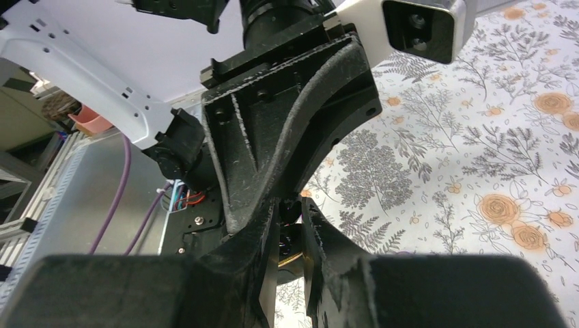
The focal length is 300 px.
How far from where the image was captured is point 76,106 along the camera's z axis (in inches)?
57.87

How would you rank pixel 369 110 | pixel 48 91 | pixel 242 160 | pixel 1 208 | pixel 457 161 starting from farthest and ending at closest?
1. pixel 1 208
2. pixel 48 91
3. pixel 457 161
4. pixel 369 110
5. pixel 242 160

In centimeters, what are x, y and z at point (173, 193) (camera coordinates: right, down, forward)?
(-22.6, 4.9, 56.2)

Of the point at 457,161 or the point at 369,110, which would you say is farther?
the point at 457,161

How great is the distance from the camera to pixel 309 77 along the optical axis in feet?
0.55

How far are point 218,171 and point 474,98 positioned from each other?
1.430 ft

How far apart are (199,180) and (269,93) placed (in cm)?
35.7

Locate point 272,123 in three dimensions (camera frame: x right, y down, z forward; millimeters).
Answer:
(-12, -26, 173)

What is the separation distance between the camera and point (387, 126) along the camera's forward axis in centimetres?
47.5

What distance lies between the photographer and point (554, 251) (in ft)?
0.99

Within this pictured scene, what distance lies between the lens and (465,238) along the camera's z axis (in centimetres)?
34.0

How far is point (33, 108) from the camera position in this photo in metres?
2.50

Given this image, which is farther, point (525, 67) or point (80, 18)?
point (80, 18)

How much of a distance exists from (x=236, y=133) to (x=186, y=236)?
14.20 inches

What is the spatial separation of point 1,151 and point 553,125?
2.58m

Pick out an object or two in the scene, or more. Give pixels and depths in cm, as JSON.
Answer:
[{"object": "tiny black earbud", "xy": [290, 213], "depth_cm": 15.7}]

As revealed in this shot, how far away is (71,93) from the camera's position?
1.154 feet

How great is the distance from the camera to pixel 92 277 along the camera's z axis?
3.2 cm
